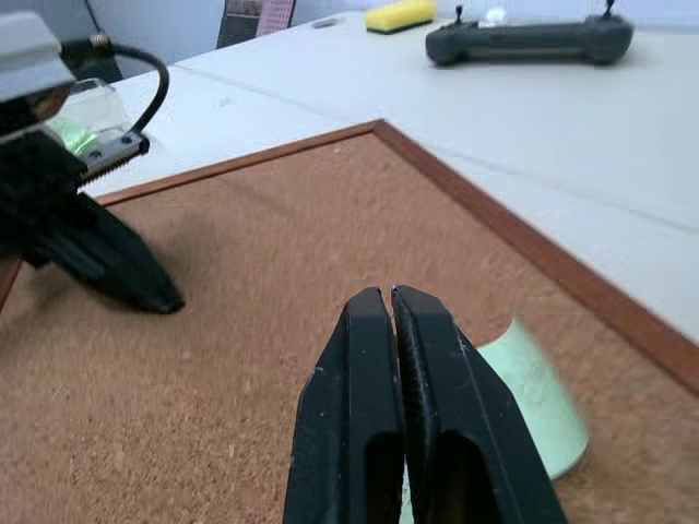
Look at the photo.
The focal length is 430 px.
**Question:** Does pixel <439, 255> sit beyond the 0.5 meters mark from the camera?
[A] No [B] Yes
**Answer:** A

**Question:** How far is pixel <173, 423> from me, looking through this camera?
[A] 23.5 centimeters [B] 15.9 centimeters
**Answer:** B

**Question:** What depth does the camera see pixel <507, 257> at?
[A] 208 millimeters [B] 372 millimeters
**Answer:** A

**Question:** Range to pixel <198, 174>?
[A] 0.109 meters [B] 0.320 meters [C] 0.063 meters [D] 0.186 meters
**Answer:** B

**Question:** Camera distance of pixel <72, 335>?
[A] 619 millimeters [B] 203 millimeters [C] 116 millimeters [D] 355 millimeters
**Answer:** B

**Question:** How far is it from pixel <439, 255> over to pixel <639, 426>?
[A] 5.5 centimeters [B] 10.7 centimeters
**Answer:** B

